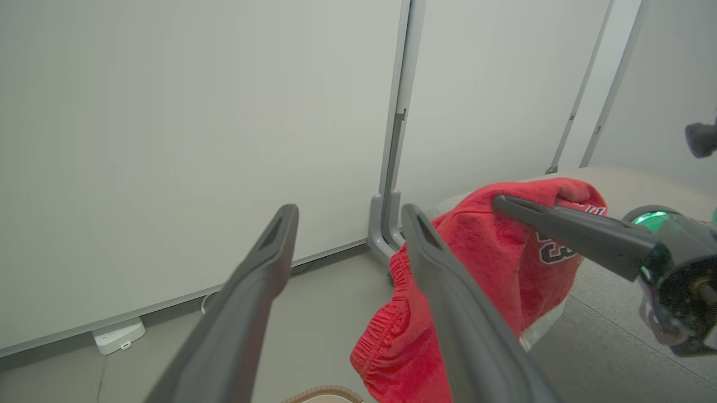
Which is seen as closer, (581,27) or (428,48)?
(428,48)

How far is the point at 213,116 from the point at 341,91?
293mm

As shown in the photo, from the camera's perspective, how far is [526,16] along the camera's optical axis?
2.874 ft

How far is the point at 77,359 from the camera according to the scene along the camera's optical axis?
0.56m

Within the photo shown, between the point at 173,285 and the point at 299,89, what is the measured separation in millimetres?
538

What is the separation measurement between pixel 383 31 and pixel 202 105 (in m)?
0.45

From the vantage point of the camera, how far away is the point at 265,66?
554mm

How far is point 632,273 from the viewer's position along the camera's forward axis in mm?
127

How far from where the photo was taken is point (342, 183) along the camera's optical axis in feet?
2.55

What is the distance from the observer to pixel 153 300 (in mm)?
614

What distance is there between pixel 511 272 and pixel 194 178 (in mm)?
592

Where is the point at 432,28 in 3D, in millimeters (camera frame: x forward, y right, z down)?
(729, 201, -440)

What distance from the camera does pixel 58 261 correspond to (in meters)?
0.48

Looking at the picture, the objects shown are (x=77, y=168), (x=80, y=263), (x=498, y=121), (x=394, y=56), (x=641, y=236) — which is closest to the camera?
(x=641, y=236)

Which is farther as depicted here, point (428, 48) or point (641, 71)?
point (641, 71)

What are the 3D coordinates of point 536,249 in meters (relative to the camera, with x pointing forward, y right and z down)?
(0.190, 0.125, 0.040)

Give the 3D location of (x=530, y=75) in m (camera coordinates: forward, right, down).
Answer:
(1.010, 0.645, -0.439)

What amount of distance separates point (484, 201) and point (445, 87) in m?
0.75

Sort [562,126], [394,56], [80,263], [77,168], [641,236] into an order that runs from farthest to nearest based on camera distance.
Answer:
[562,126], [394,56], [80,263], [77,168], [641,236]

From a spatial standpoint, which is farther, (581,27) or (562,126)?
(562,126)

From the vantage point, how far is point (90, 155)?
1.495 ft

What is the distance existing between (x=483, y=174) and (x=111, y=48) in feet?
3.81

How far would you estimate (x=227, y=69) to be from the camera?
51.9 centimetres
